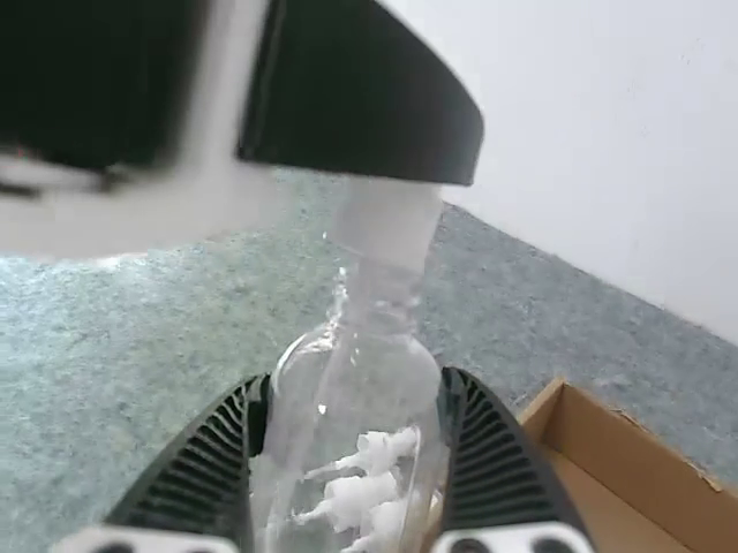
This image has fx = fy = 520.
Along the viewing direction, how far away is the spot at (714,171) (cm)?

36.8 cm.

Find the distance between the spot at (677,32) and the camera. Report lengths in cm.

35.5 cm.

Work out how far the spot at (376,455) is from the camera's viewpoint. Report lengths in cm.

12.7 cm.

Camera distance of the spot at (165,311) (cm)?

36.1 cm.

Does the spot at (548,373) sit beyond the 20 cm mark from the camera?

Yes.

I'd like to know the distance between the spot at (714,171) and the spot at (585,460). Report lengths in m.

0.224 m.

